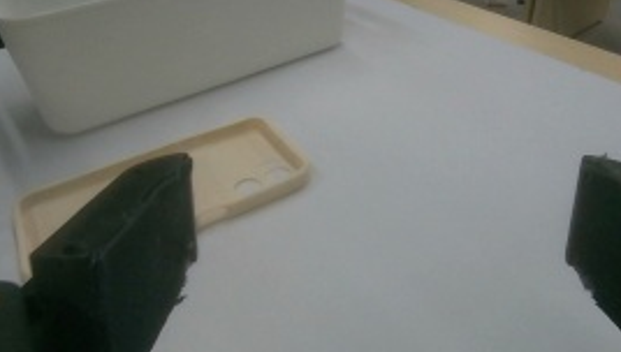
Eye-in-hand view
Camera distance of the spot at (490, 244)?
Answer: About 27.7 centimetres
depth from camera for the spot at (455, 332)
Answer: About 23.7 centimetres
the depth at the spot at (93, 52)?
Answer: About 34.7 centimetres
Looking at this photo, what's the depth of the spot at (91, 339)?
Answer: About 6.8 centimetres
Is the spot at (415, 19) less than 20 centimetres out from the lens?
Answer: No
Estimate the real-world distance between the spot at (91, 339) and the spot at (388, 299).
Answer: About 20.1 centimetres
